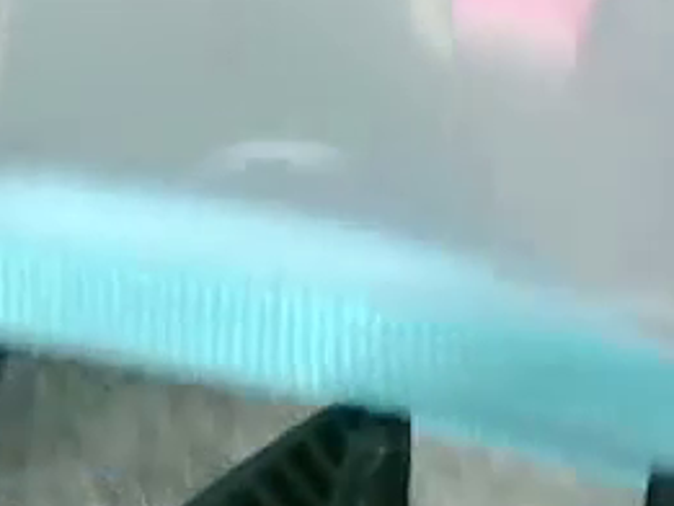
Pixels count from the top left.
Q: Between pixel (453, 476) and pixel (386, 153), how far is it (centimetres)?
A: 7.3
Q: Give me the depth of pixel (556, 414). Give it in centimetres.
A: 12.0
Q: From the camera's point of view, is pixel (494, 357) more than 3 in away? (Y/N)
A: Y.
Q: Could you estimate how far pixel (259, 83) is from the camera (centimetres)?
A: 21.9
